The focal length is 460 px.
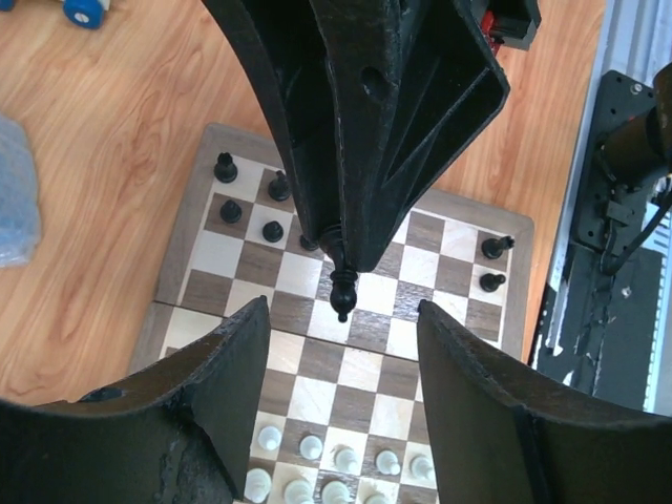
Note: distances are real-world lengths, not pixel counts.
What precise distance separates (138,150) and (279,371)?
0.676 ft

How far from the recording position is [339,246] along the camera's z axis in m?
0.167

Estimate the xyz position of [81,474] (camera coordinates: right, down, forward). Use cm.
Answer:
(-2.6, 2.3, 4.7)

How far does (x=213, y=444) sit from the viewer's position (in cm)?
8.2

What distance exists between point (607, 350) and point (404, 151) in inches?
14.69

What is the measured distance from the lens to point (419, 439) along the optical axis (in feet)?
1.103

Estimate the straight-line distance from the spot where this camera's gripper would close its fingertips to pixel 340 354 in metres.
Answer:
0.196

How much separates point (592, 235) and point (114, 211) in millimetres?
423

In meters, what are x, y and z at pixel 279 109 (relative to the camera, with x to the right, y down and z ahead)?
(-0.017, -0.043, 0.137)

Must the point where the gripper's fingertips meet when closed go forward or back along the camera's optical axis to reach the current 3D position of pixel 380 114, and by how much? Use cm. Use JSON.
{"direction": "back", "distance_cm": 3.8}

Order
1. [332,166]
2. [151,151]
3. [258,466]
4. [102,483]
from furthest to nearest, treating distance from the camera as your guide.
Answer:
[151,151]
[258,466]
[332,166]
[102,483]

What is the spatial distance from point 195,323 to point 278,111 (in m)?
0.221

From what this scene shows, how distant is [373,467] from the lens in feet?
1.068

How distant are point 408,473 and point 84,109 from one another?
1.227ft

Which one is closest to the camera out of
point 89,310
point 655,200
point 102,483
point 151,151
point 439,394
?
point 102,483

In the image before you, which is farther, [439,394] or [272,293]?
[272,293]

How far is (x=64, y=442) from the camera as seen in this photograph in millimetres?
44

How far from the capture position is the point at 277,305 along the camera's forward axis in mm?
335

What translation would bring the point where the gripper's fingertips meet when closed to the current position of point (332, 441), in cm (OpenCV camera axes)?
(-0.5, 11.7, 17.5)

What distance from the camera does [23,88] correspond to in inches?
13.98

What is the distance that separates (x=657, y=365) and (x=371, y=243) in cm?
40.8

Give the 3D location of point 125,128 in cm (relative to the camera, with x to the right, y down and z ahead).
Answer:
(-16.7, -9.8, 36.5)

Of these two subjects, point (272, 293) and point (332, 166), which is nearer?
point (332, 166)

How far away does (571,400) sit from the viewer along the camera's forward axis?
0.072m

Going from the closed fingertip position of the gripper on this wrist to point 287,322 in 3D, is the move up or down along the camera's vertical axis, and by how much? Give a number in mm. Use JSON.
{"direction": "down", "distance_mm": 33}

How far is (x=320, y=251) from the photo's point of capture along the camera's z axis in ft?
1.148
